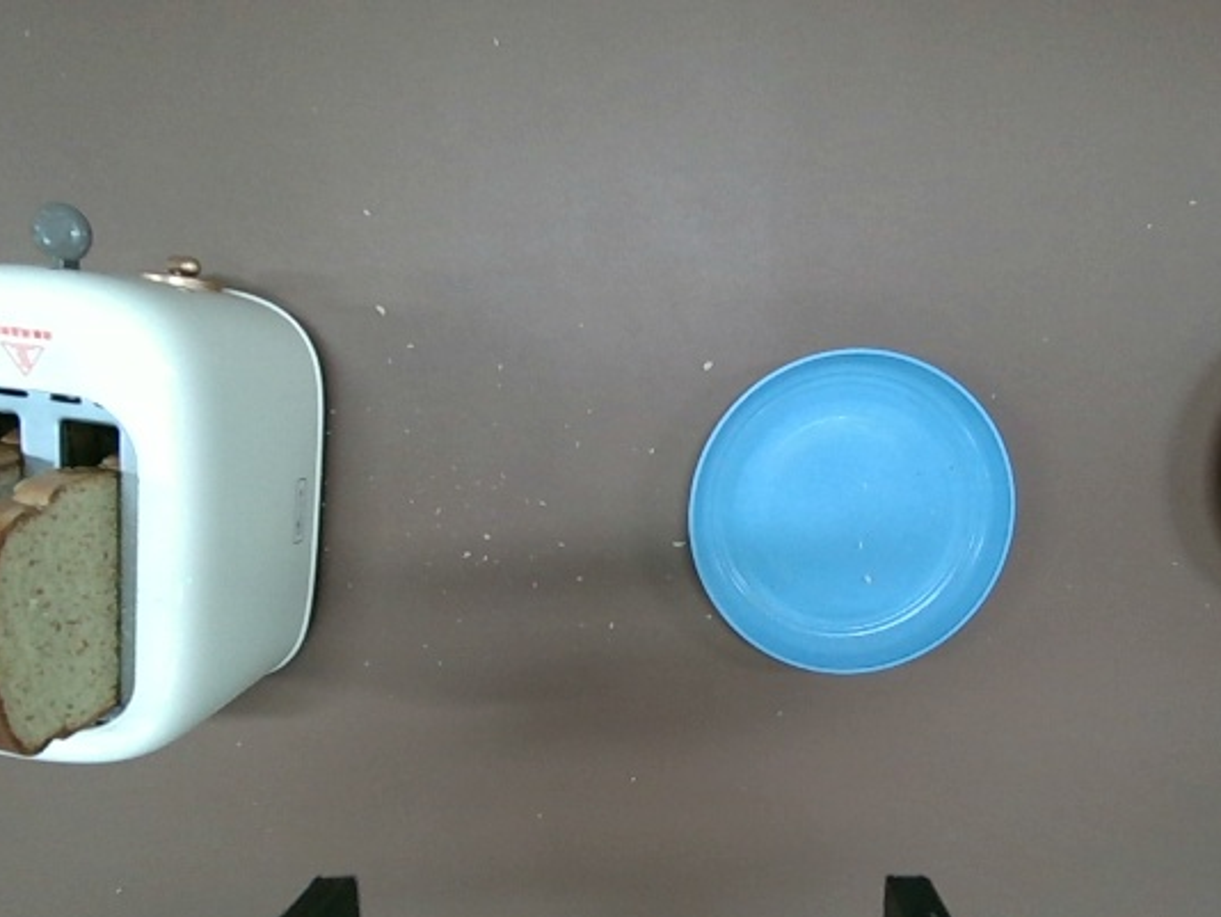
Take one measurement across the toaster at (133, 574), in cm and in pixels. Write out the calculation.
Actual size ≈ 21.7 cm
Edge pixels: (133, 277), (133, 755)
Size in pixels = 755 − 277 = 478 px
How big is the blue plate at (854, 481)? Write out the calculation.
Actual size ≈ 19.9 cm
Edge pixels: (691, 511), (1014, 511)
Size in pixels = 1014 − 691 = 323 px
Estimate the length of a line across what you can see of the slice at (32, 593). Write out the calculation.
Actual size ≈ 10.8 cm
Edge pixels: (32, 479), (32, 753)
Size in pixels = 753 − 479 = 274 px
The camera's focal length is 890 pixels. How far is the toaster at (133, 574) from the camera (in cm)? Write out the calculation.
Depth = focal length × actual size ÷ size in pixels = 890 × 21.7 ÷ 478 = 40.4 cm
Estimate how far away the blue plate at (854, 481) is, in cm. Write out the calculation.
Depth = focal length × actual size ÷ size in pixels = 890 × 19.9 ÷ 323 = 54.8 cm
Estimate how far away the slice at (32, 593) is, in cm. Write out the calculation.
Depth = focal length × actual size ÷ size in pixels = 890 × 10.8 ÷ 274 = 35.1 cm
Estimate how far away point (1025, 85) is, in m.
0.513
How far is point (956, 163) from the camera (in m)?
0.520
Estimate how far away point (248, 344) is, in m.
0.442
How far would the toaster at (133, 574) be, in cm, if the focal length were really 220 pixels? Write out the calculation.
Depth = focal length × actual size ÷ size in pixels = 220 × 21.7 ÷ 478 = 10.0 cm
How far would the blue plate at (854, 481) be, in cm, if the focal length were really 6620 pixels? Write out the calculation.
Depth = focal length × actual size ÷ size in pixels = 6620 × 19.9 ÷ 323 = 407.9 cm
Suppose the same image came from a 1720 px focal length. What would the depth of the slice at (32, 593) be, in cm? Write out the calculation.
Depth = focal length × actual size ÷ size in pixels = 1720 × 10.8 ÷ 274 = 67.8 cm
